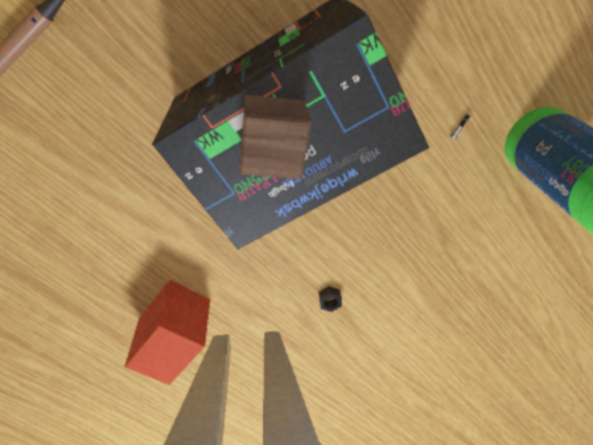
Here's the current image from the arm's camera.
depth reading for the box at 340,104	22.9 cm
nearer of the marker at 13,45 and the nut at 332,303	the marker
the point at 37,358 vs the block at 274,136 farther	the point at 37,358
